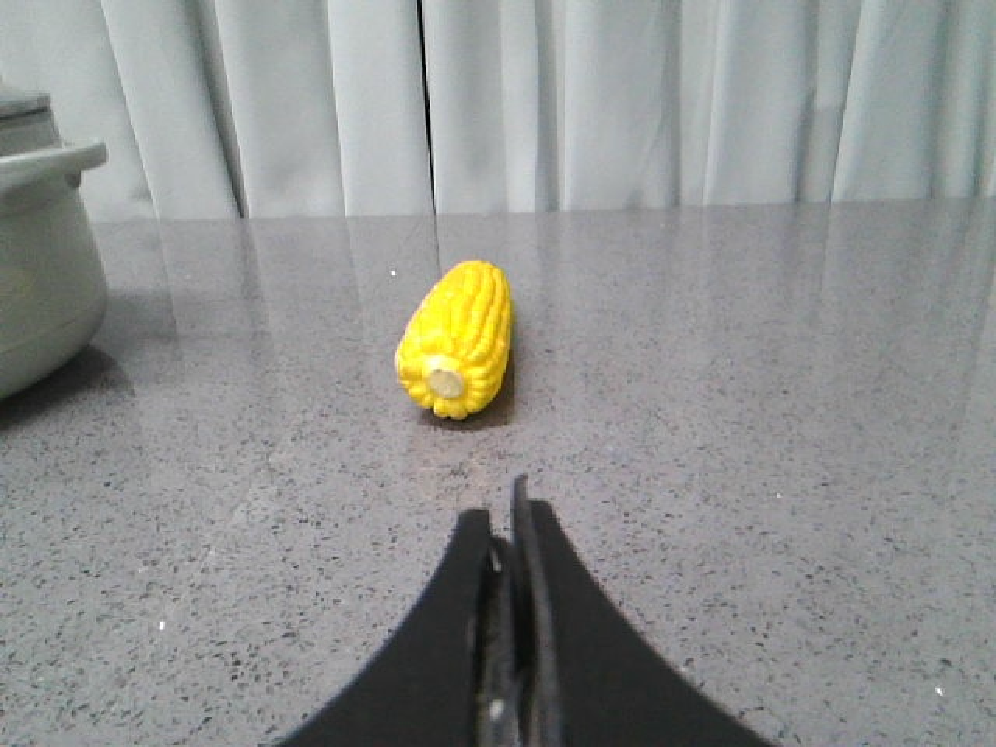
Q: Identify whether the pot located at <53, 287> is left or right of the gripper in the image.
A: left
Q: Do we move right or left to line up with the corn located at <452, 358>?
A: left
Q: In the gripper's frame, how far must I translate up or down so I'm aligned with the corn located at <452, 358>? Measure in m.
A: 0.050m down
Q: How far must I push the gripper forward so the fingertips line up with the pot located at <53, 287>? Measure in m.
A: 0.276m
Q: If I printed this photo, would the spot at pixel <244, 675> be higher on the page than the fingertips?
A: no
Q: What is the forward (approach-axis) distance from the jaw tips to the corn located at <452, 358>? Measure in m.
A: 0.220m
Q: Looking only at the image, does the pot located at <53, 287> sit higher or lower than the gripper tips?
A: higher
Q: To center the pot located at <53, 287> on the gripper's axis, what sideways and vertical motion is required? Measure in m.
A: 0.226m left / 0.033m down
